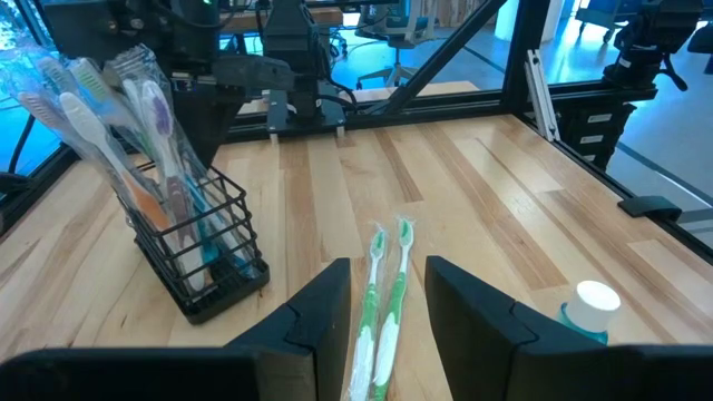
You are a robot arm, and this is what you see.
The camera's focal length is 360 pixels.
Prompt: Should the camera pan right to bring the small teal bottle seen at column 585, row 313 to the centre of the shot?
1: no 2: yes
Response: 2

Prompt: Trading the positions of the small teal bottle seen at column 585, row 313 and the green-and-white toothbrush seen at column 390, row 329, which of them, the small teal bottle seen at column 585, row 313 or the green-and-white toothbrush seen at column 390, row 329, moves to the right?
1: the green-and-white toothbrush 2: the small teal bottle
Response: 1

